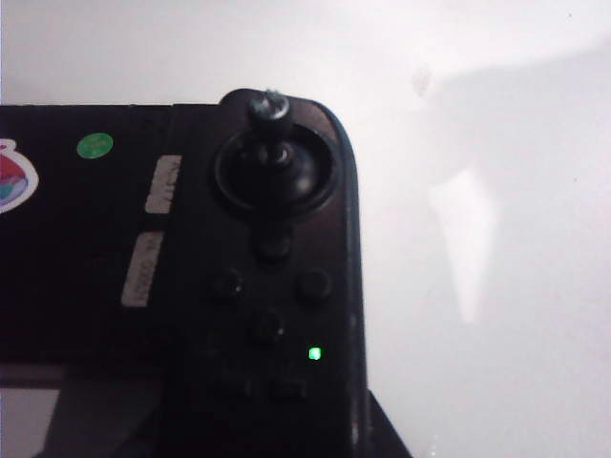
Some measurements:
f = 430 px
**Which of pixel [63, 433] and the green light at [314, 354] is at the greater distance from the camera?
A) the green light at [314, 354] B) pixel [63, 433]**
B) pixel [63, 433]

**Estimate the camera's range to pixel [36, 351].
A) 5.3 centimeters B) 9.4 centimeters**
B) 9.4 centimeters

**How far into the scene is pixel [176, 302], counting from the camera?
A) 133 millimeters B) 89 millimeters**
B) 89 millimeters

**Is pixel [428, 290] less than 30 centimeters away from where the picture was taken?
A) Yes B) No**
A) Yes

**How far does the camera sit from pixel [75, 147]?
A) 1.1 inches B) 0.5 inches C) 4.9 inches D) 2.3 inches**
C) 4.9 inches

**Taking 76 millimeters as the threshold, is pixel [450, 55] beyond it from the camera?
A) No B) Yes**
B) Yes

